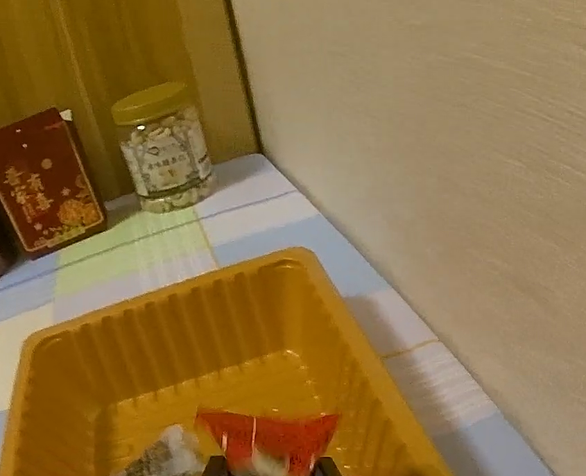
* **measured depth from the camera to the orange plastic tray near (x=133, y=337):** 34.1 cm.
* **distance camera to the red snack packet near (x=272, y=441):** 12.3 cm.
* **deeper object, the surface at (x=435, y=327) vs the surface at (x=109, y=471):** The surface at (x=435, y=327).
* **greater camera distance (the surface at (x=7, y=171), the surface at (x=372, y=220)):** The surface at (x=7, y=171).
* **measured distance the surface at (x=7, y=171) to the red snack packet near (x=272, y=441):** 53.6 cm.
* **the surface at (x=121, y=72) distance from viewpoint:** 62.4 cm.
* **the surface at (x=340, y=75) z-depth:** 39.7 cm.
